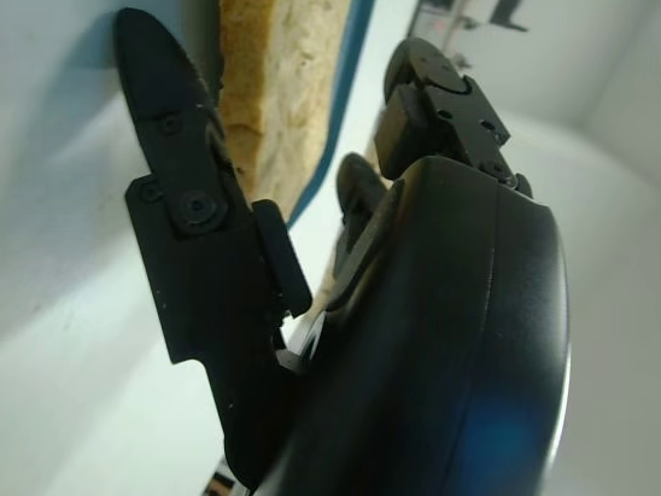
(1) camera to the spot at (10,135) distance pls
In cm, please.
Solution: ~7.5 cm
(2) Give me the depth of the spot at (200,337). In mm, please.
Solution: ~72 mm
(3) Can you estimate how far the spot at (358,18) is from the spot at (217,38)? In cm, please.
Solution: ~14.6 cm
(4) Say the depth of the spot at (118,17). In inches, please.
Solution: ~3.2 in
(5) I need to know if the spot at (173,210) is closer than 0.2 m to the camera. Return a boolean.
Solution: True
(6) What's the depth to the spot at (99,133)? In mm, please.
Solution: ~96 mm
